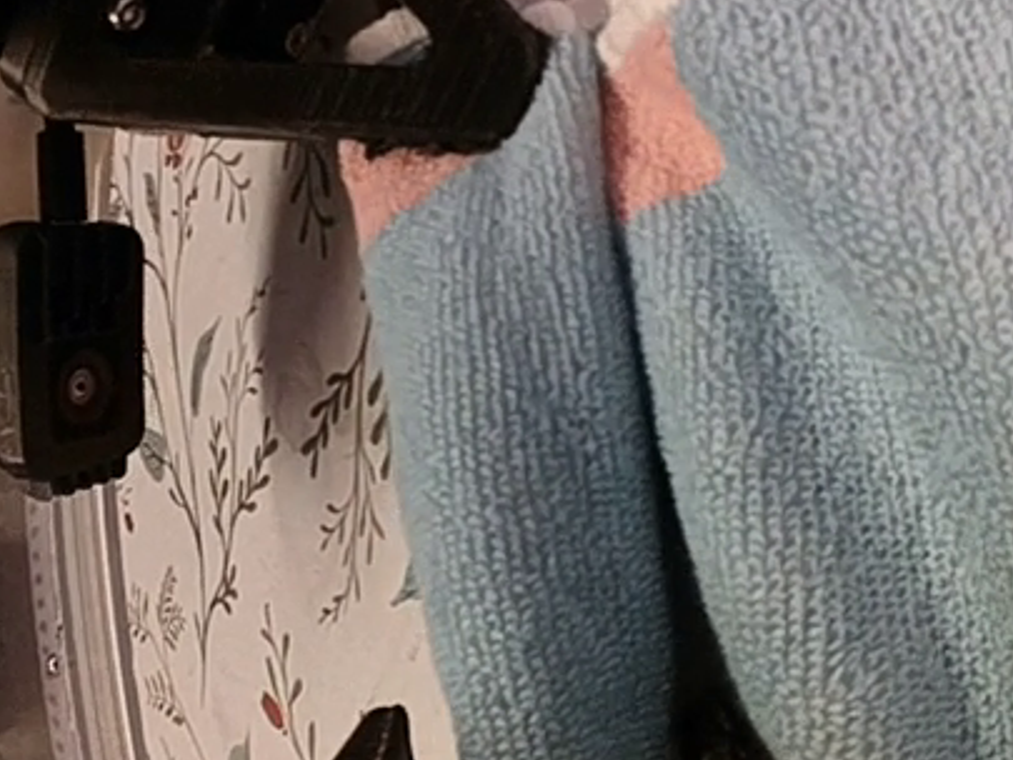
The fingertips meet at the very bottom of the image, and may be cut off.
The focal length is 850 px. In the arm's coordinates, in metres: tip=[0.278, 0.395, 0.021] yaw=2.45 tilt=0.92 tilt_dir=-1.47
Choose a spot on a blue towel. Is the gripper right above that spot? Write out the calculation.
Blue towel: pixel (894, 271)
Spot straight below the gripper: (550, 740)
Gap right in the image ≈ 0.043 m
Gap up in the image ≈ 0.051 m
Image right, in the arm's axes = (cos(yaw), sin(yaw)) = (cos(2.45), sin(2.45)) = (-0.770, 0.638)
Image up, in the arm's axes = (-sin(yaw), cos(yaw)) = (-0.638, -0.770)
Move = gap right * image right + gap up * image up = 0.043 * (-0.770, 0.638) + 0.051 * (-0.638, -0.770) = (-0.066, -0.012) m
Target = tip + move = (0.278, 0.395) + (-0.066, -0.012) = (0.212, 0.383) m
Distance to move = sqrt((-0.066)^2 + (-0.012)^2) = 0.067 m
Lined up (within 0.02 m)? 0.067 >= 0.02, so no
